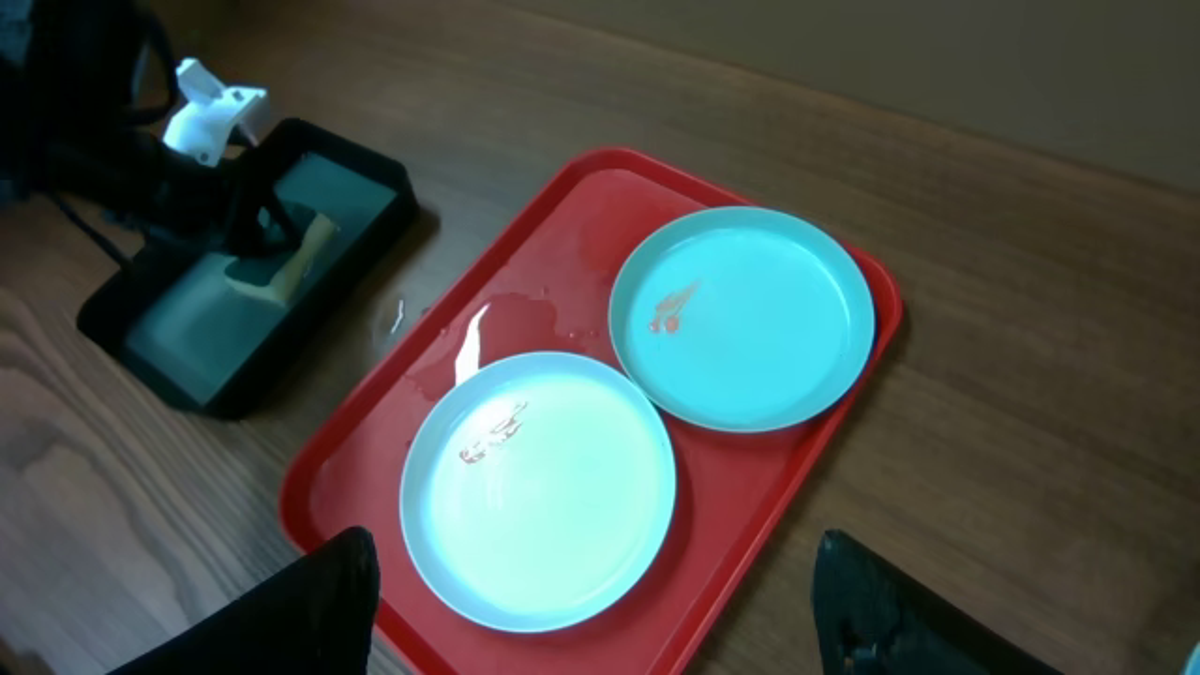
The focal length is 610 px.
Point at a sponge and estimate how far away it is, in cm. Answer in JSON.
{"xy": [265, 278], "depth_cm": 50.6}
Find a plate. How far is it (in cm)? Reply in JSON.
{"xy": [739, 302], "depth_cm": 45.5}
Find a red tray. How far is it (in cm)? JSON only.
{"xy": [544, 274], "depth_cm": 49.8}
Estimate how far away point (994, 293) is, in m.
0.431
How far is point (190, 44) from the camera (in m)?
0.759
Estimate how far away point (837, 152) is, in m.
0.513
